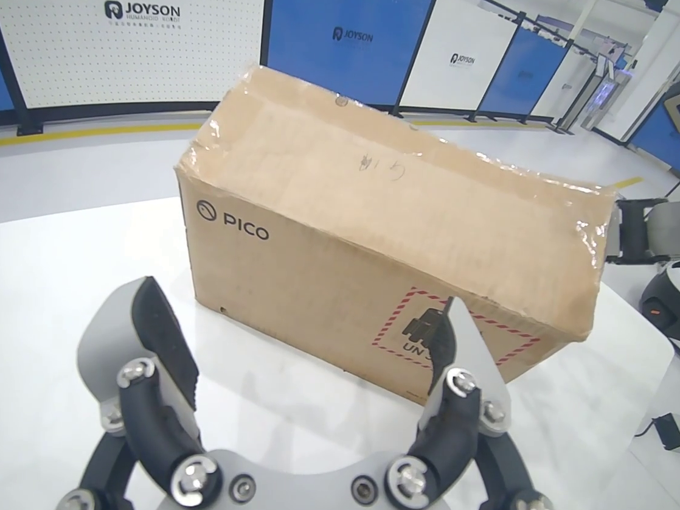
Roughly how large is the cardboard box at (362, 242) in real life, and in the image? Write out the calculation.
Real size ≈ 30.2 cm
Edge pixels: (177, 176), (591, 324)
Size in the image = √((591 - 177)² + (324 - 176)²) = 440 px
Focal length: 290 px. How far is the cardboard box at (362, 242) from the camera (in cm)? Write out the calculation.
Depth = focal length × real size / size in the image = 290 × 30.2 / 440 = 19.9 cm
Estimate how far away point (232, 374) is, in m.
0.289
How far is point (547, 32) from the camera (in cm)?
296.8
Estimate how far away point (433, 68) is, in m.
2.672
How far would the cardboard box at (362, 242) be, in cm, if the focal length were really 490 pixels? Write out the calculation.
Depth = focal length × real size / size in the image = 490 × 30.2 / 440 = 33.6 cm
